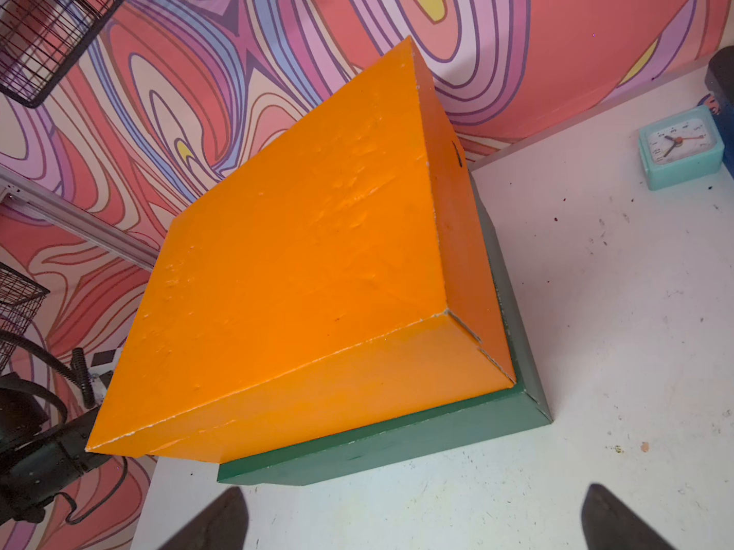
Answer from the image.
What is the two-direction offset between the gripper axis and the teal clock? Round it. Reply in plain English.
27 cm to the right and 7 cm up to line up with the teal clock.
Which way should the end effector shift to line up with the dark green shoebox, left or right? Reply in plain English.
Right, I think.
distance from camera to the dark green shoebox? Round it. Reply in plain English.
It's about 28 cm away.
